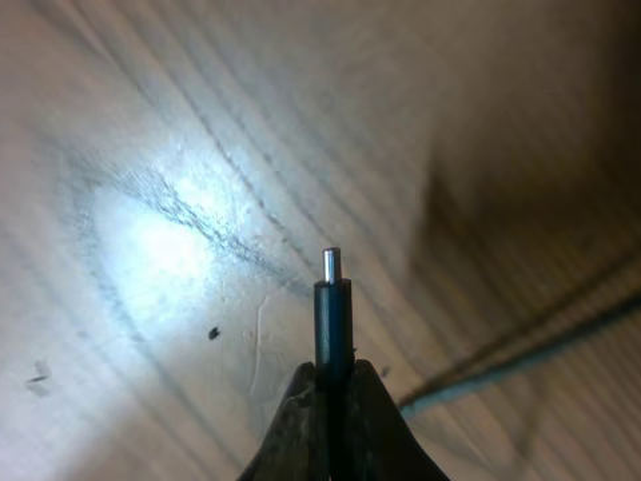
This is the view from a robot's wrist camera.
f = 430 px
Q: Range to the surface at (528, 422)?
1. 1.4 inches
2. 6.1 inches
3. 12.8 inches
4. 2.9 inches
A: 2
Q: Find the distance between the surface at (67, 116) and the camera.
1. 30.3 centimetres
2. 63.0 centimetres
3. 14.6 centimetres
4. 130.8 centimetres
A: 3
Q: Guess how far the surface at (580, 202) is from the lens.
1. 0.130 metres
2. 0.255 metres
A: 1
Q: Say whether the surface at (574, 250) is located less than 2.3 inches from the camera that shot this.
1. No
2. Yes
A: 1
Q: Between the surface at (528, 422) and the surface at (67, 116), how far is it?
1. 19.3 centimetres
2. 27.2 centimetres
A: 1
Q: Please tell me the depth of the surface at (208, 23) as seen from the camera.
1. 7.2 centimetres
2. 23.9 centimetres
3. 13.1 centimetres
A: 3
